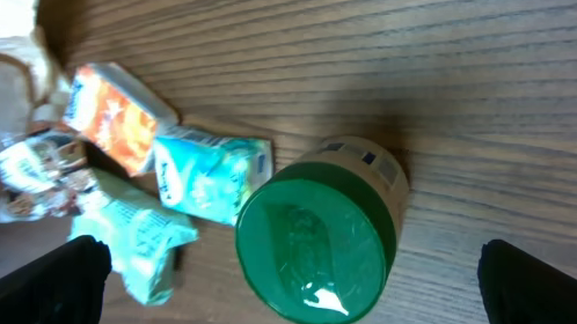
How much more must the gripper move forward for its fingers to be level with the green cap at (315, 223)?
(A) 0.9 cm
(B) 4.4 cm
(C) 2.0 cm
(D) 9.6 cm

B

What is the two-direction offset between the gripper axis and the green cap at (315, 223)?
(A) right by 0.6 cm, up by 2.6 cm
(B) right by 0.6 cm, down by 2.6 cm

B

